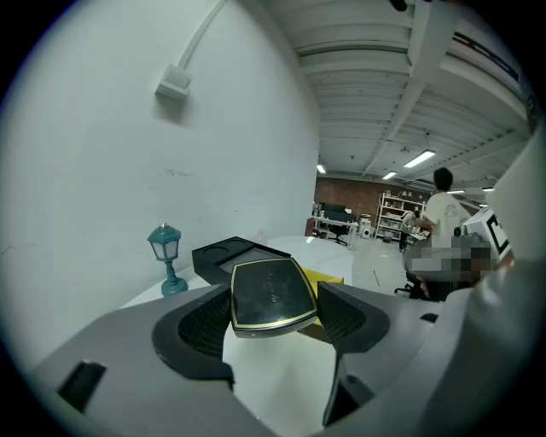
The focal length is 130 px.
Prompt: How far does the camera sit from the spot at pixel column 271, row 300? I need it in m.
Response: Roughly 0.089 m.

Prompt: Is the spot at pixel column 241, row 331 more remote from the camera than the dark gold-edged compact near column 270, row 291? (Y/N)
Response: N

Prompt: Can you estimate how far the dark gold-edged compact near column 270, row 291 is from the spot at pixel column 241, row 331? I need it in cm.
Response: Somewhere around 3.7 cm.

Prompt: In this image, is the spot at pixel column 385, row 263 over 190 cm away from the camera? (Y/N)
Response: Y

